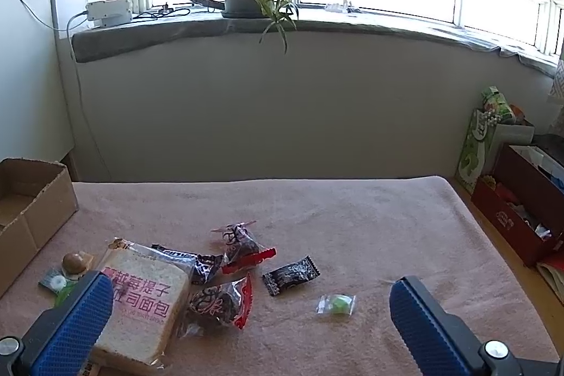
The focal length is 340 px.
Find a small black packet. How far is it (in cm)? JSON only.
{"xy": [291, 272], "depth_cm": 31.7}
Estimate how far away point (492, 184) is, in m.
0.770
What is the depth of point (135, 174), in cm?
91.9
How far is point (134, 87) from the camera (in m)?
0.801
